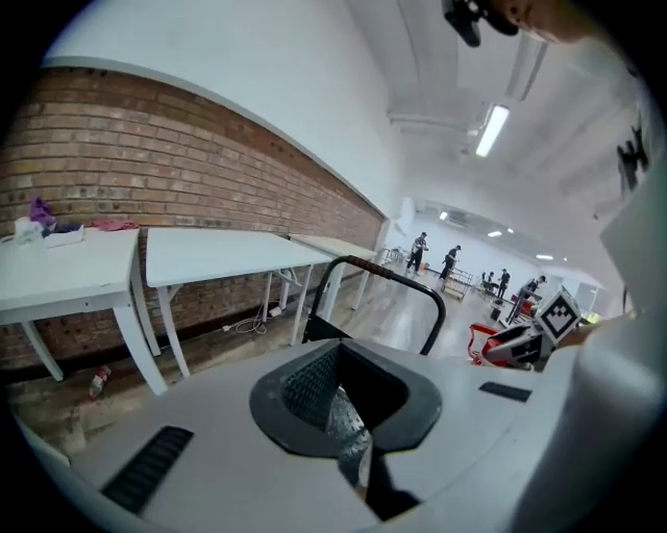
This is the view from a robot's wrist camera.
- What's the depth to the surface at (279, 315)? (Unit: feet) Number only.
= 4.6
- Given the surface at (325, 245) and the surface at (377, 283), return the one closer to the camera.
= surface at (325, 245)
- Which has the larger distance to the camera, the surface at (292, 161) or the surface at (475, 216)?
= surface at (475, 216)
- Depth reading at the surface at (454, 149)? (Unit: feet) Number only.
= 7.7
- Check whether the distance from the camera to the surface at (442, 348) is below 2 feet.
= no
